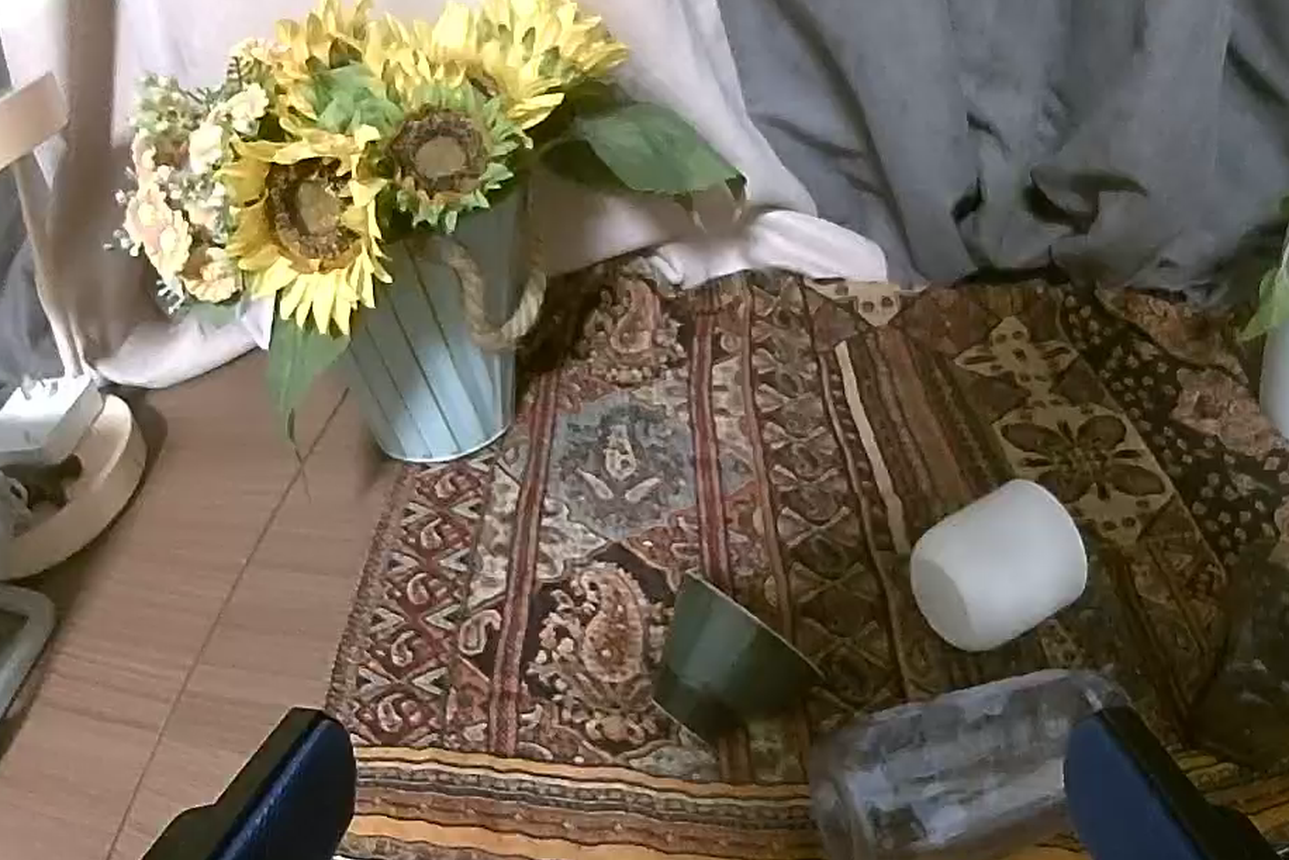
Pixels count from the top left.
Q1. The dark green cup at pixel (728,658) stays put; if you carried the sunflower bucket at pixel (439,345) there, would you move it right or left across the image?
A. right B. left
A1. A

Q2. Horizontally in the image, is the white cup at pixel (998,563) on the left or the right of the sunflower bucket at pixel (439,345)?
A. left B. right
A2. B

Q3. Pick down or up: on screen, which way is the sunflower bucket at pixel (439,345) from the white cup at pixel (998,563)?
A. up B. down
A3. A

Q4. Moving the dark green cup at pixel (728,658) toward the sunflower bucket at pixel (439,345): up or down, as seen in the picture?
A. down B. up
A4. B

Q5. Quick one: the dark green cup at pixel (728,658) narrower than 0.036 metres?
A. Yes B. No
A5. B

